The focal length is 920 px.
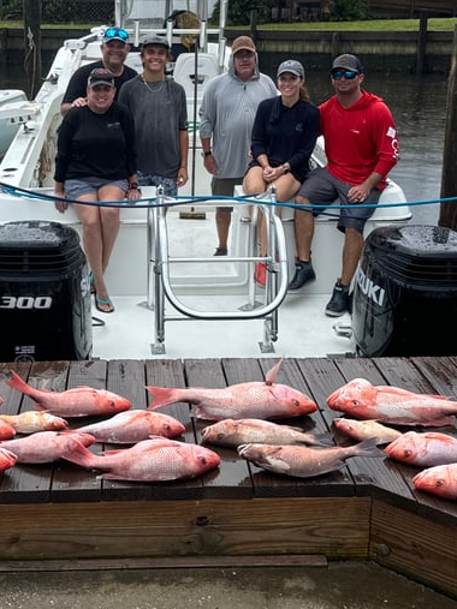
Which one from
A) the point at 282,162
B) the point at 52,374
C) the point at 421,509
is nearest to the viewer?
the point at 421,509

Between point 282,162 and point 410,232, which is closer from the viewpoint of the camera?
point 410,232

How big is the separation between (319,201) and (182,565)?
9.56 ft

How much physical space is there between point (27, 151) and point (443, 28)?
930 inches

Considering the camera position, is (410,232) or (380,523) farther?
(410,232)

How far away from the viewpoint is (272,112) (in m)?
5.61

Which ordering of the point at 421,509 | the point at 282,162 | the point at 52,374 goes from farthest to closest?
the point at 282,162
the point at 52,374
the point at 421,509

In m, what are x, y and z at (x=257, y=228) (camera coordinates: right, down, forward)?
(0.18, -0.47, 5.61)

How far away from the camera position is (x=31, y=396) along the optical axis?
3709mm

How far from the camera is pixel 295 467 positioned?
10.8 feet

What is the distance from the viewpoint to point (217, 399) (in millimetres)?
3692

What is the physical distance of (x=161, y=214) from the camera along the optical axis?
16.2 ft

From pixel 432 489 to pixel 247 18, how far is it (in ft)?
92.8

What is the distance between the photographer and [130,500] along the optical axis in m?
3.23

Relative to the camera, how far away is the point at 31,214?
5.72m

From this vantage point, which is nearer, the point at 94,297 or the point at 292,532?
the point at 292,532

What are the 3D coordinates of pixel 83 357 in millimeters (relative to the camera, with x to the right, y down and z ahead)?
(-734, 265, 4651)

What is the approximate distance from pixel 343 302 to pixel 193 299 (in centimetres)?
92

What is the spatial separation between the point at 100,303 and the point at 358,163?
181 cm

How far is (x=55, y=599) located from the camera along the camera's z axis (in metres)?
3.12

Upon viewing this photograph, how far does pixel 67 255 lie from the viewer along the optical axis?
14.6ft

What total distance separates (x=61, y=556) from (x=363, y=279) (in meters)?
2.32

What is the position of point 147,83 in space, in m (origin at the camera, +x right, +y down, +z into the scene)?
(-0.52, -1.43, 5.79)
